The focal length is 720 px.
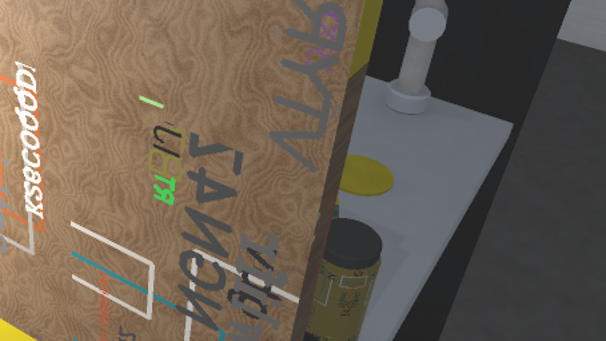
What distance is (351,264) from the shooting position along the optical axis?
67.1 cm

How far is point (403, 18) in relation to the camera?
1.344 m

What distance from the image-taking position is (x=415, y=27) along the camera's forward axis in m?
1.183

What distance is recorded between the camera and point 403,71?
1242 mm

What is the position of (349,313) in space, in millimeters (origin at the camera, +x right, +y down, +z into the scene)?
(44, 138, 704)

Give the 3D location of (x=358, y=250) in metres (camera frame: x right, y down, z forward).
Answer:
(0.051, 0.075, 0.678)

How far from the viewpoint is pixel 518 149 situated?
8.439 ft

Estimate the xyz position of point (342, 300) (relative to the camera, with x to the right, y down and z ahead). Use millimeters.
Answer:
(37, 124, 692)

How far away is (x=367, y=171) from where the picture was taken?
3.538 feet

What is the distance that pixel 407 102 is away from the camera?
48.97 inches

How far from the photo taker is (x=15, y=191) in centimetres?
37.1

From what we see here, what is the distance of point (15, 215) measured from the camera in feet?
1.249
